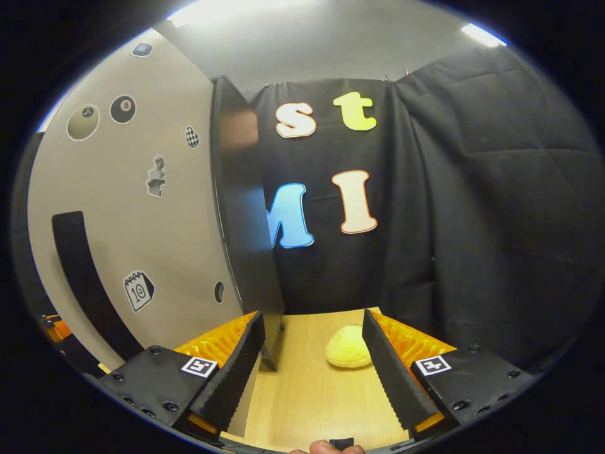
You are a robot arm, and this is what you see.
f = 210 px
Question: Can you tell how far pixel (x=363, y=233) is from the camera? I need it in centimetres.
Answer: 89.8

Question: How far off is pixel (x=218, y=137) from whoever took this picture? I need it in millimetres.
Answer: 342

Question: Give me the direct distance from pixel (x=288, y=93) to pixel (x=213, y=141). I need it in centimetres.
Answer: 79.1

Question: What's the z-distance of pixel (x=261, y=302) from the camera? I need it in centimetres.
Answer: 50.5

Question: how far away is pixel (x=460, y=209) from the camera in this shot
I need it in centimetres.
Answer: 57.8

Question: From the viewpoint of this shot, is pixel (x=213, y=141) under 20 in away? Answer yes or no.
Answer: yes

